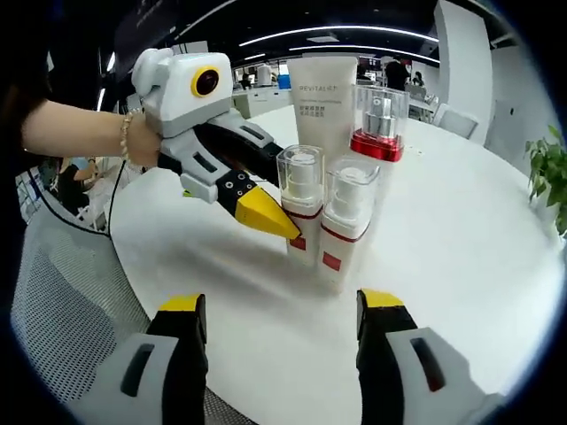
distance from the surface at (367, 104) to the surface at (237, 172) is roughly 10.4 centimeters
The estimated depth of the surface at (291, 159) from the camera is 11.7 centimeters.
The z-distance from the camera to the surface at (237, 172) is 13.3 centimeters.
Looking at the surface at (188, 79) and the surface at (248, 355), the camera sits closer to the surface at (188, 79).
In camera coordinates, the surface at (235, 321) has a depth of 15.0 centimeters.
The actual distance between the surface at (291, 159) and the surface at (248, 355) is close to 16.0 centimeters.
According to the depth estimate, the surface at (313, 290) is 16.9 centimeters from the camera.
